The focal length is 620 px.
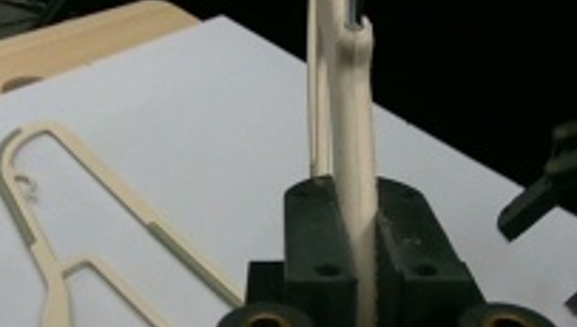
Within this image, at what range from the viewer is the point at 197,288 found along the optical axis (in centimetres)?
40.0

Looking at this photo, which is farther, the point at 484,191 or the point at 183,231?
the point at 484,191

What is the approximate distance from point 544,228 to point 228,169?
11.16 inches

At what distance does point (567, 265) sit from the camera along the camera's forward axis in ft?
1.677

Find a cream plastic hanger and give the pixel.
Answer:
(356, 112)

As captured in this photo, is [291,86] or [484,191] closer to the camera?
[484,191]

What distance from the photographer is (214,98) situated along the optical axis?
22.53 inches

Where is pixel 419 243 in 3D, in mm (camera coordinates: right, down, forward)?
(18, 11, 85)

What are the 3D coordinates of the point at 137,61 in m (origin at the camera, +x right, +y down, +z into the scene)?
(-0.141, -0.096, 0.585)

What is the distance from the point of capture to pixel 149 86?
1.829 feet

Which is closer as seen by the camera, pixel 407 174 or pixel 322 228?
pixel 322 228

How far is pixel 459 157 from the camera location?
594 mm

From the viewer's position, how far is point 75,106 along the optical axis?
20.06 inches

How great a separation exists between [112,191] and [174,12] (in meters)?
0.331

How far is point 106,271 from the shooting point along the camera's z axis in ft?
1.273

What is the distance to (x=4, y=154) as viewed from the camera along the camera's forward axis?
1.446ft

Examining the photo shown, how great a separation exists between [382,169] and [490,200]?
0.336 ft

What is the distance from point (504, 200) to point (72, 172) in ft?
1.217
